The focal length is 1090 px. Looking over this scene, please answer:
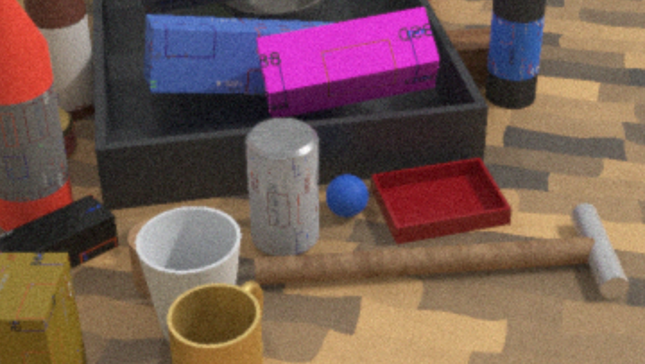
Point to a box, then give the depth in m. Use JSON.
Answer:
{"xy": [24, 345], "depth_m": 0.837}

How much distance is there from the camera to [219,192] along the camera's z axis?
44.86 inches

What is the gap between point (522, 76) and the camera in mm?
1243

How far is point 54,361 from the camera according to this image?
854mm

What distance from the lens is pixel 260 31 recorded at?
1214mm

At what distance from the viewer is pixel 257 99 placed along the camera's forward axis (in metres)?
1.288

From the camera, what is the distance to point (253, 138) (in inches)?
39.84

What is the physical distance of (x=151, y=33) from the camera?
1193 millimetres

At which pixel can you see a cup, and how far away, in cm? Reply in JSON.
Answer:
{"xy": [187, 250], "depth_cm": 98.9}

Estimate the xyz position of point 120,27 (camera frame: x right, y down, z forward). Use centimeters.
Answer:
(-26.0, -20.0, 143.0)

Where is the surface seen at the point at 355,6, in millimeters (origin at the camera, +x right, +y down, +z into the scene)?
(45, -238, 1474)

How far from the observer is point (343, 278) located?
40.57 inches
